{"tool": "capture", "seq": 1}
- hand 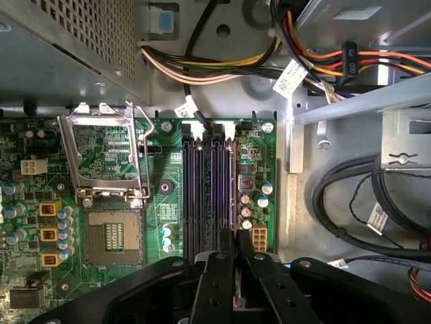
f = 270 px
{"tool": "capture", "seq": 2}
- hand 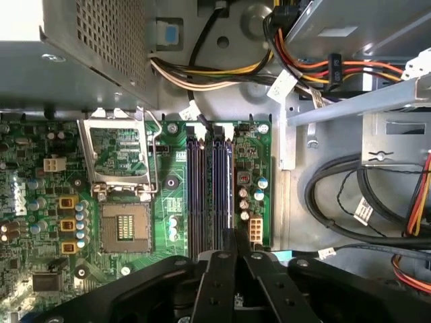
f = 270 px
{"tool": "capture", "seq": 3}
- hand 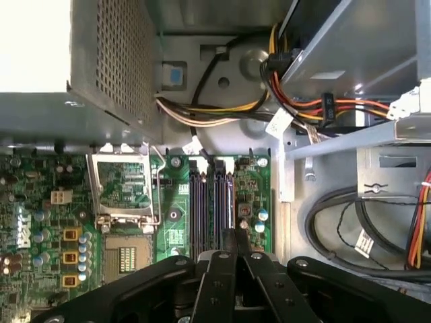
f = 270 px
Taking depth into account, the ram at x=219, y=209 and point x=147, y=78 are 11.2 centimeters apart.
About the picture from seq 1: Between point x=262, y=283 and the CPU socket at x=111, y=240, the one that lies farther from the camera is the CPU socket at x=111, y=240.
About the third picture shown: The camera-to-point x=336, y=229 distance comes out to 23.7 centimeters.
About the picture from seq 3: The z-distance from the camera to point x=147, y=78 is 18.0 centimeters.
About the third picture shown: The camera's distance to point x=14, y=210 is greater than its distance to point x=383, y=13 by 11.5 centimeters.
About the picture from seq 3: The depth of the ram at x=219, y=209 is 21.5 centimeters.
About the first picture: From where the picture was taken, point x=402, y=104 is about 8.8 centimeters away.
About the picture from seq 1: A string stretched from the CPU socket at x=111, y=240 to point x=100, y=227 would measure 1.2 centimeters.
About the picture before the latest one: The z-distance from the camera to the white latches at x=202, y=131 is 19.6 centimeters.
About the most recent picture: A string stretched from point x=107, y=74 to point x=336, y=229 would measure 22.0 centimeters.
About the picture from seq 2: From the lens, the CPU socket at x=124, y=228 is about 21.7 centimeters away.
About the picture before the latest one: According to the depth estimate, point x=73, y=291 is 22.1 centimeters from the camera.
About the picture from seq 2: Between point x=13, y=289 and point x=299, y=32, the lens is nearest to point x=299, y=32.
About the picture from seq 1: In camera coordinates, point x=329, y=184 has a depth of 20.4 centimeters.
